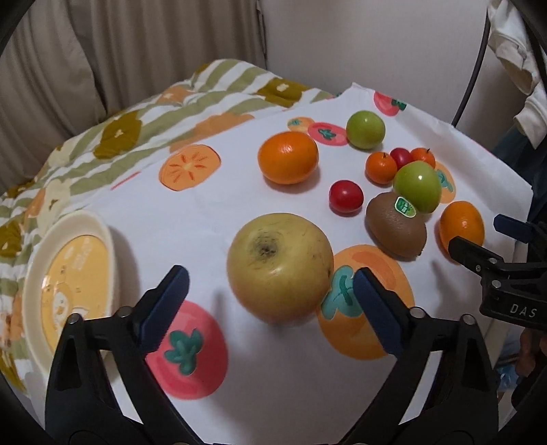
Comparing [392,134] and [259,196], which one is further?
[392,134]

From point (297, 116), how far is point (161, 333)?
1.051 ft

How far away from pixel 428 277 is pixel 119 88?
53.70 inches

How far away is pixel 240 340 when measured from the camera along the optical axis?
0.425 feet

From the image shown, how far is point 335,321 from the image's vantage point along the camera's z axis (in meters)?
0.134

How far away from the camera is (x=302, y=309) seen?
0.347ft

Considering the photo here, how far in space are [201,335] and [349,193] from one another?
170 mm

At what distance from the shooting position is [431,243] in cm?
16.5

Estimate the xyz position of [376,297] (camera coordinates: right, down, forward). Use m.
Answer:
(0.048, 0.040, 0.082)

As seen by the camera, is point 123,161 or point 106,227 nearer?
point 106,227

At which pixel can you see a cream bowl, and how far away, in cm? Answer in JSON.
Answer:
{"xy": [103, 253], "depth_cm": 16.1}

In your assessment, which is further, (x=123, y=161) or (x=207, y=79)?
(x=207, y=79)

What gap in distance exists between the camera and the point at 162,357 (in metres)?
0.117

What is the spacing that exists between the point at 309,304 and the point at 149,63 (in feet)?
4.254

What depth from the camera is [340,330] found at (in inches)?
5.09

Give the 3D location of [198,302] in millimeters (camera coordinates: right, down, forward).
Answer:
(-58, 72, 147)

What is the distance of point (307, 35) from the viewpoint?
2.540 ft

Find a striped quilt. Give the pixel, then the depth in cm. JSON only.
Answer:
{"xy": [113, 137], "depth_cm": 63.4}

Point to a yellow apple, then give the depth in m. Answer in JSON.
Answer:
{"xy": [279, 267], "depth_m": 0.105}

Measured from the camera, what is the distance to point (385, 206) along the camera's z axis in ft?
0.501
